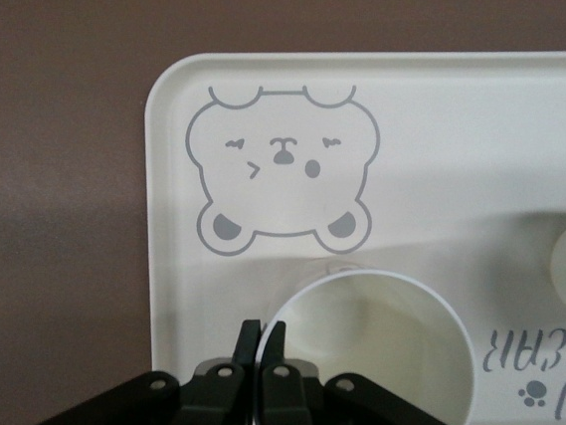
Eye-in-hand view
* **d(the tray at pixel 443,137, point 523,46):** 0.068 meters
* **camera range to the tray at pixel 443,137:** 0.207 meters
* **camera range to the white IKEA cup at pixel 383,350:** 0.199 meters
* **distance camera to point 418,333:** 0.177 meters
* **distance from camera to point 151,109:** 0.196 meters
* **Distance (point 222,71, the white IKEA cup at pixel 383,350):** 0.169 meters
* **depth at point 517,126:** 0.207 meters
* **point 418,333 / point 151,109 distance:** 0.170 meters
